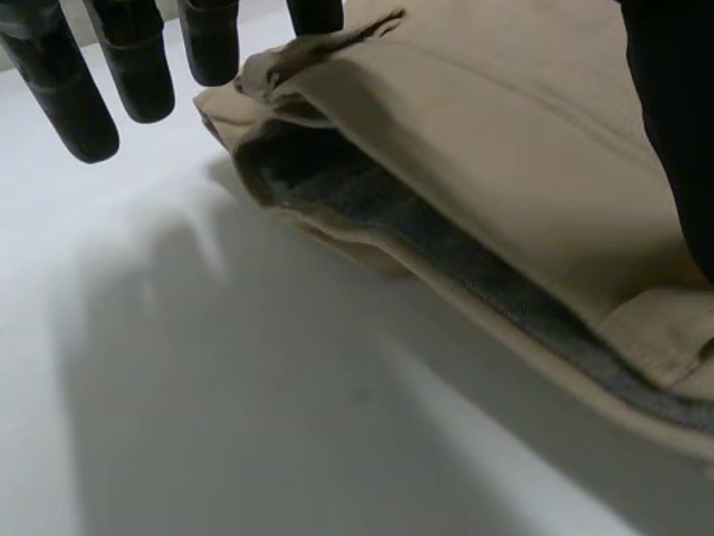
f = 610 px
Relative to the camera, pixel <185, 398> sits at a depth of 269 mm.
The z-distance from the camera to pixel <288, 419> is 257 mm.
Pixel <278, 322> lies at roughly 298 mm from the camera.
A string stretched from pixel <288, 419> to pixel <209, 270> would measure 111 mm.
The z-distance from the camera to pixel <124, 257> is 346 mm.
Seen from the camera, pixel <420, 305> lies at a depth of 298 mm.
